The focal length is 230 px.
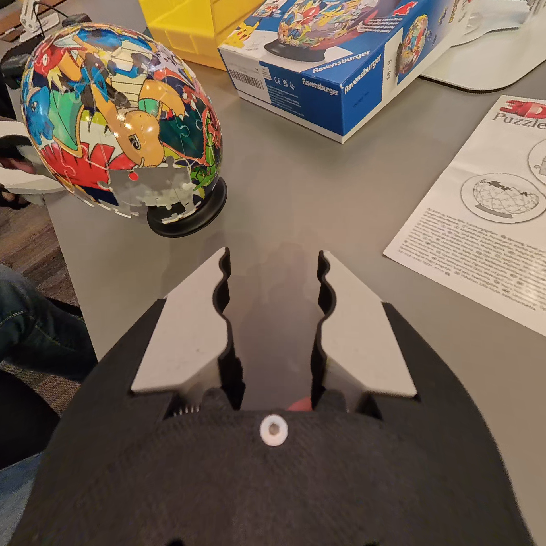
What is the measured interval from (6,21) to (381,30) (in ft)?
5.846

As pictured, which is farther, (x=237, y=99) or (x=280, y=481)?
(x=237, y=99)

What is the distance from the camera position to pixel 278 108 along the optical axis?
0.879 feet

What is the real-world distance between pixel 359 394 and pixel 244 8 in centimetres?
46.5

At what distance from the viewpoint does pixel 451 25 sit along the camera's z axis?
22.0 centimetres

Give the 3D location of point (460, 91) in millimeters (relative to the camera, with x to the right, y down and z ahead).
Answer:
(188, -181, 229)

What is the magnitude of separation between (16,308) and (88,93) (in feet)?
1.313

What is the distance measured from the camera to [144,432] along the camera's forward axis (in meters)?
0.052

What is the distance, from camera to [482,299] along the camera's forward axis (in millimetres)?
144

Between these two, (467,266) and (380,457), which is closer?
(380,457)

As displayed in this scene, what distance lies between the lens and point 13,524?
0.172 m

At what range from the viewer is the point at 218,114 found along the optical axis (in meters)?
0.312

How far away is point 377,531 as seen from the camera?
1.48 inches

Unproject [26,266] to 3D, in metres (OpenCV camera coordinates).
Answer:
(-1.438, -0.039, 1.336)

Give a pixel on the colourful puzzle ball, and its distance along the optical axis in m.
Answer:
(118,118), 0.128 m

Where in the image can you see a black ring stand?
(201, 218)

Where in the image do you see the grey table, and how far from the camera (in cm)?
[295,206], 21.1 cm

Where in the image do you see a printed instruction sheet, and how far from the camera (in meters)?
[487,221], 0.164 meters

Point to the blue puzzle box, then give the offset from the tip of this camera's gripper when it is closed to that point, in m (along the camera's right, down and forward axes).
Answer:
(325,82), offset (0.043, -0.145, 0.040)

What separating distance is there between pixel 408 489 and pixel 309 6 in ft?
1.214

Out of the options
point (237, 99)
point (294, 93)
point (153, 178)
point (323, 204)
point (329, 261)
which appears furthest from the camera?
point (237, 99)

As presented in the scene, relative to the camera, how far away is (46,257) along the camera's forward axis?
4.371 ft
